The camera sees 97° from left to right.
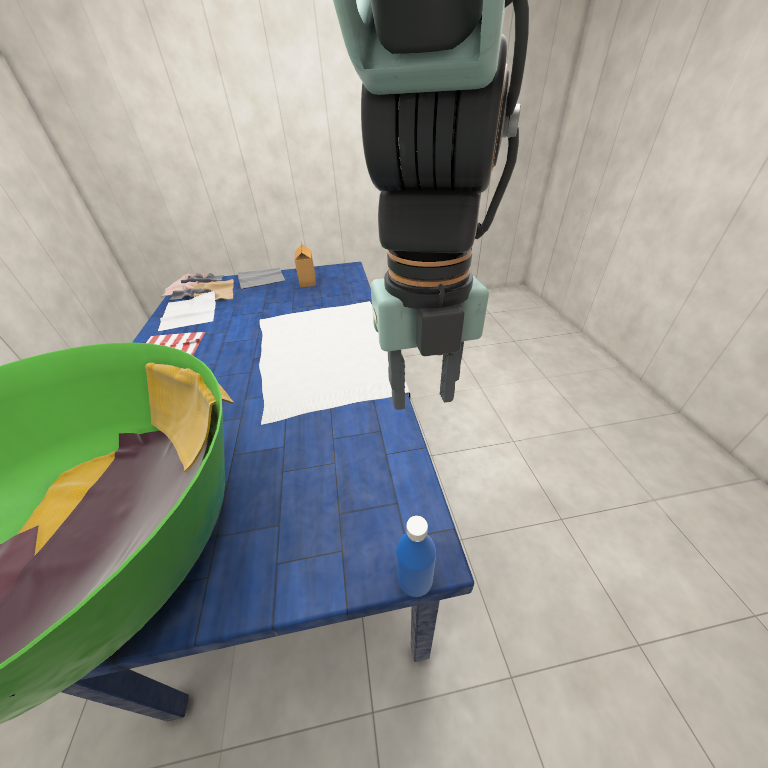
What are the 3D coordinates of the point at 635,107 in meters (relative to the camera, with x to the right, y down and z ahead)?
(1.422, -1.563, 1.916)

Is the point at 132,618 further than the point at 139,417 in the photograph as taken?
No

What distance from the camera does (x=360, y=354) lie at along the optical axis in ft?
3.965

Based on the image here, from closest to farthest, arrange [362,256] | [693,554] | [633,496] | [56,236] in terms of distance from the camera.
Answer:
[693,554] → [633,496] → [56,236] → [362,256]

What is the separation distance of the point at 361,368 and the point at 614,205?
2.128 meters

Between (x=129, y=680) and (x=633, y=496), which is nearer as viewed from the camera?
(x=129, y=680)

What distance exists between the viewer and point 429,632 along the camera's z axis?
92.8 centimetres

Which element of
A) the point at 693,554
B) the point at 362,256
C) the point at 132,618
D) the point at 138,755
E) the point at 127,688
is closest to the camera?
the point at 132,618

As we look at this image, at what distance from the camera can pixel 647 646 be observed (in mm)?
1129

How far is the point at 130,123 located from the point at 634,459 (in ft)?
11.365

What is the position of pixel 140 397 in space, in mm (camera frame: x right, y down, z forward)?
(-626, 35, 872)

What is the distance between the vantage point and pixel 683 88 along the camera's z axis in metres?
1.660

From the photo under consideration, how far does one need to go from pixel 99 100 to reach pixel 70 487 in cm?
244.7

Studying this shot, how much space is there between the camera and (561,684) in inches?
41.99

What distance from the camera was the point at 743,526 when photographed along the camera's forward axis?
141.9 cm

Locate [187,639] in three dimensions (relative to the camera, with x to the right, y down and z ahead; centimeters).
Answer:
(-33.6, 43.7, 58.0)

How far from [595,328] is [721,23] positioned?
152.7cm

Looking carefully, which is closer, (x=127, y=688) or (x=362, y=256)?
(x=127, y=688)

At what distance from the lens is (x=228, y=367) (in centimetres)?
118.4

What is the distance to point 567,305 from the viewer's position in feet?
8.922

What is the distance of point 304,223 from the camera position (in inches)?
102.75

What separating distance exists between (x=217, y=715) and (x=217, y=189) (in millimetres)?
2809

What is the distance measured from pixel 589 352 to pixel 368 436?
2.139 metres
